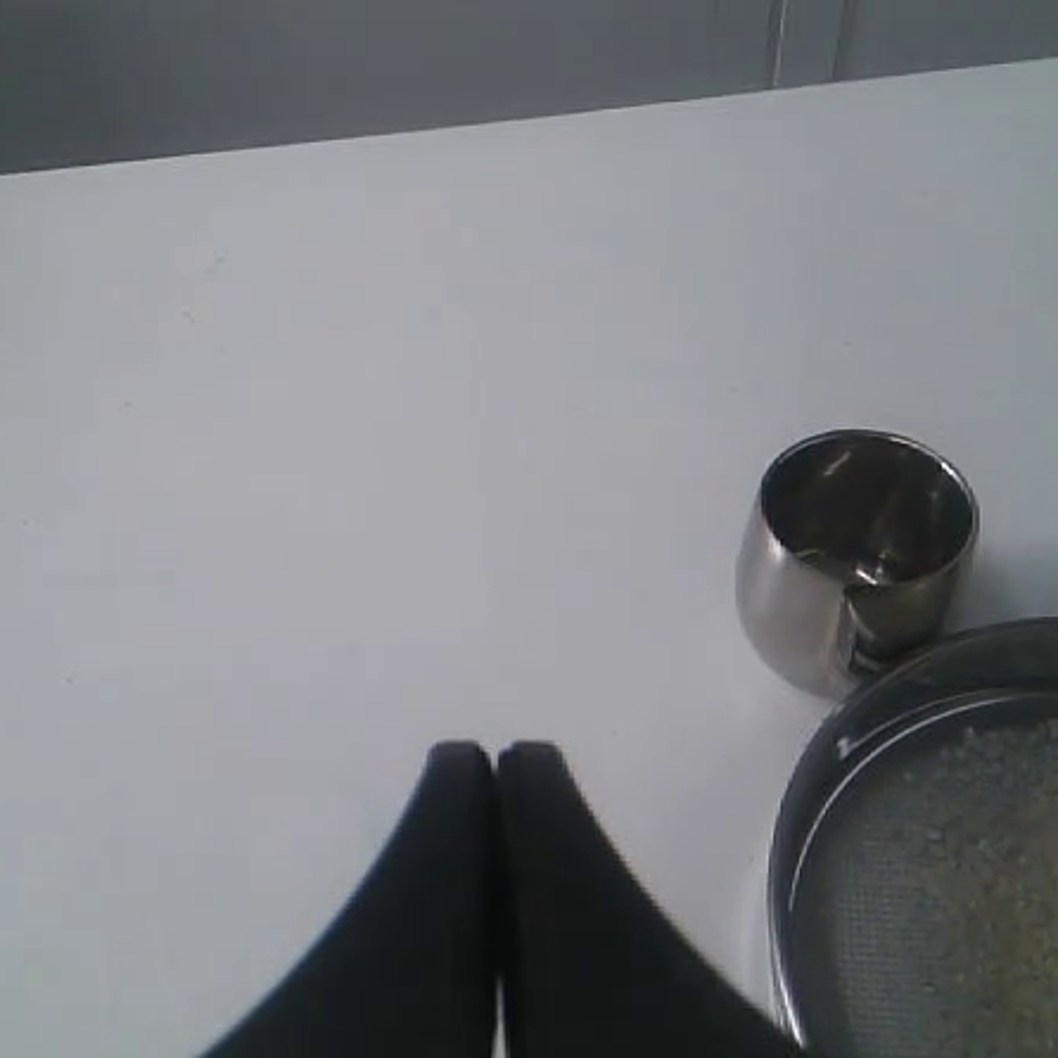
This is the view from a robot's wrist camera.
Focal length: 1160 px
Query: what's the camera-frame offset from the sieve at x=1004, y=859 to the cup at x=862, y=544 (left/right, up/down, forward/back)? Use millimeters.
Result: left 27 mm, up 97 mm and forward 49 mm
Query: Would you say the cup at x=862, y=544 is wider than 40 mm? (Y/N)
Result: Y
